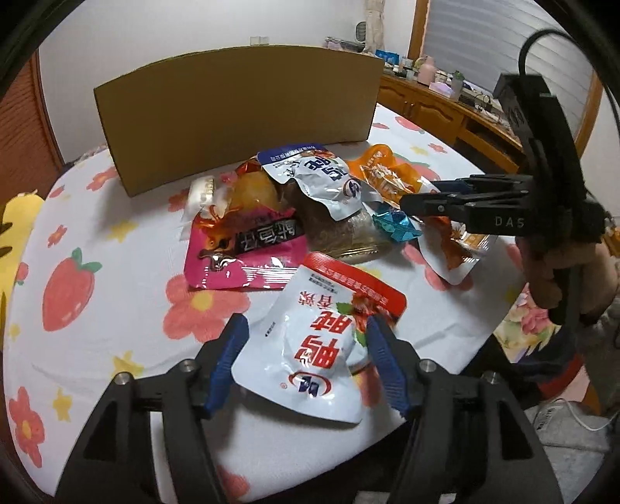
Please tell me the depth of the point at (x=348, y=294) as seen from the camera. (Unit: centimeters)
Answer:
I'd say 13 cm.
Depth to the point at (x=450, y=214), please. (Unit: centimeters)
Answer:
Depth: 15 cm.
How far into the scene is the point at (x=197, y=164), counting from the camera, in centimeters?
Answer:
21 cm or so.
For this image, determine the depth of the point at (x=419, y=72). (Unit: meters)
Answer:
Somewhere near 1.18 m.
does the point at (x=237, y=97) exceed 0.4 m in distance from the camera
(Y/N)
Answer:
N
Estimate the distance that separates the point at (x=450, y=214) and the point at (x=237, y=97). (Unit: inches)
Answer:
About 8 in apart.
